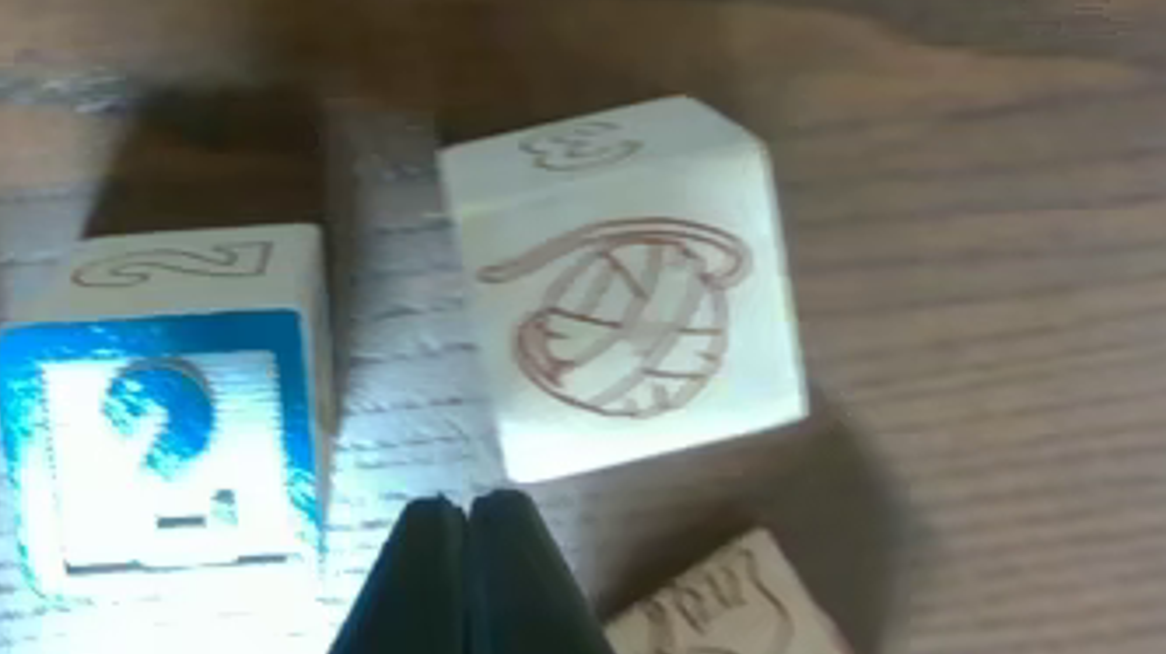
Not the length, the width: how wide is the cube at x=614, y=215 (inches)? 1.2
